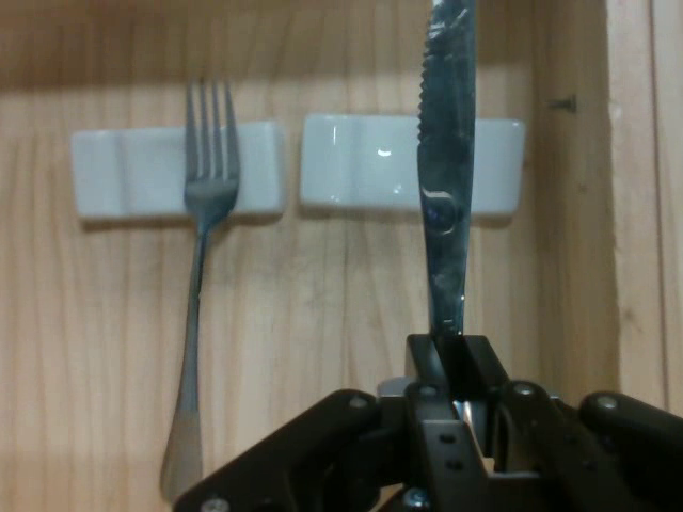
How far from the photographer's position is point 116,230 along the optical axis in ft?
1.13

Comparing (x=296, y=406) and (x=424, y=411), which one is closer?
(x=424, y=411)

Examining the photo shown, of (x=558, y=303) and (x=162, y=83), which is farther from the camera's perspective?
(x=162, y=83)

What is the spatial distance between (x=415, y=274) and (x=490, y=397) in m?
0.18

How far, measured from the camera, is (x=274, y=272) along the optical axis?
335 mm

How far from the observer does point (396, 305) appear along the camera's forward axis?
1.072ft

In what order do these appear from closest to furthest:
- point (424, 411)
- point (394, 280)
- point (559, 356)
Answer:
point (424, 411), point (559, 356), point (394, 280)

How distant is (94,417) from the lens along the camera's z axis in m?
0.34

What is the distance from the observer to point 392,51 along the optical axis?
33.3 centimetres

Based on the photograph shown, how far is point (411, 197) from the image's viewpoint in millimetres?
324

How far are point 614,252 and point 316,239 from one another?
15.3cm

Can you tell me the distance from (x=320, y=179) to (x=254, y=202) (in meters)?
0.04

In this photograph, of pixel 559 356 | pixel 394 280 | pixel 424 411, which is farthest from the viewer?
pixel 394 280

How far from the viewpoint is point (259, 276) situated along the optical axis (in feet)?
1.10

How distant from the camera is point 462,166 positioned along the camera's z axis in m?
0.17

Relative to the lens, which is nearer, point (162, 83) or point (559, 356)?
point (559, 356)

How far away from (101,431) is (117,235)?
10.3cm

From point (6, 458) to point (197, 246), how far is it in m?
0.15

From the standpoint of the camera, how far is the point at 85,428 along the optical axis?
34.2cm

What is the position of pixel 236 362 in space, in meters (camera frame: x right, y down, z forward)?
(-0.055, 0.055, 0.334)

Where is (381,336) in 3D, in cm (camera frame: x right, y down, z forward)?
(2.0, 4.1, 32.7)

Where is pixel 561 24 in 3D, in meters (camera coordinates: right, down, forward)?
(0.099, -0.104, 0.293)
